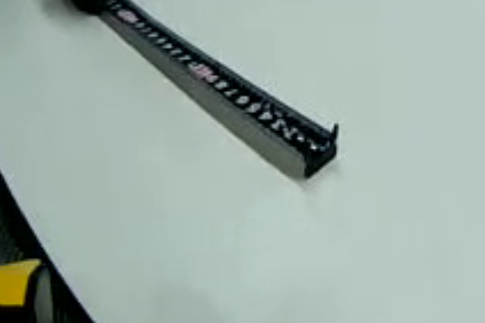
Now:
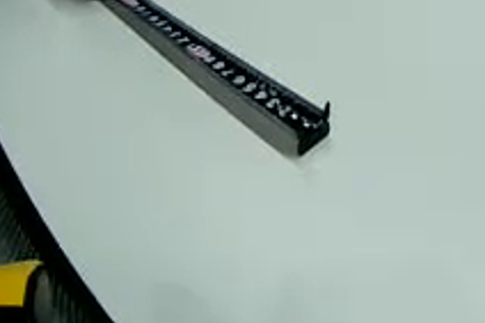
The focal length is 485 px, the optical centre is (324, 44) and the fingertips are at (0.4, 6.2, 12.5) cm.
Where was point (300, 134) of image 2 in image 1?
[306, 156]
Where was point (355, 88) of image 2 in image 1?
[361, 106]
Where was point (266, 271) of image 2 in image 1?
[268, 288]
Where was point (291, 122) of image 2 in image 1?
[297, 144]
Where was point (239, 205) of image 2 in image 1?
[243, 229]
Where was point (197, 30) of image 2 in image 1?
[199, 48]
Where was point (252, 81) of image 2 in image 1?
[256, 101]
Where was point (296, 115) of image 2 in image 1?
[302, 137]
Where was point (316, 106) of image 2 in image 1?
[324, 128]
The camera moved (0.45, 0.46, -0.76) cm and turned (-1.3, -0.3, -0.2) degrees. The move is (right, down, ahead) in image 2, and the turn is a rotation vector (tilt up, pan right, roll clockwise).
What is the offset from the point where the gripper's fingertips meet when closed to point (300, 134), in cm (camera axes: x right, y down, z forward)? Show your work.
Match in image 1: (306, 156)
Lens distortion: too large to triangulate
Depth ~ 25.2 cm
Right of the camera = (x - centre x) * depth / focal length = (300 - 324) * 25.2 / 485 = -1.2 cm
Down from the camera = (y - centre y) * depth / focal length = (134 - 44) * 25.2 / 485 = 4.7 cm
Offset = (right, down, depth) - fingertips = (-1.2, 4.7, 25.2) - (0.4, 6.2, 12.5) = (-1.6, -1.5, 12.7) cm
Would the fingertips close on that exact spot? no
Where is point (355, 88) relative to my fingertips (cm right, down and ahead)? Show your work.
Match in image 1: (361, 106)
Lens distortion: small
Corrected for the turn = (361, 106) rotated by (1.3, 0.3, 0.2) degrees = (363, 95)
Shift in x = 363 - 355 = 8 px, too small to triangulate
Depth ~ 29.8 cm
Right of the camera = (x - centre x) * depth / focal length = (355 - 324) * 29.8 / 485 = 1.9 cm
Down from the camera = (y - centre y) * depth / focal length = (88 - 44) * 29.8 / 485 = 2.7 cm
Offset = (right, down, depth) - fingertips = (1.9, 2.7, 29.8) - (0.4, 6.2, 12.5) = (1.5, -3.5, 17.3) cm
Would the fingertips close on that exact spot? no
